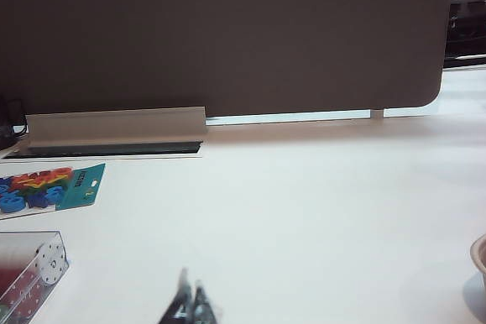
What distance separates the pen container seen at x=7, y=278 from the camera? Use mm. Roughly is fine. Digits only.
329

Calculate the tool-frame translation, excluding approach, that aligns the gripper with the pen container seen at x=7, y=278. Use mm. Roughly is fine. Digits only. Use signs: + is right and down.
(-184, 188)

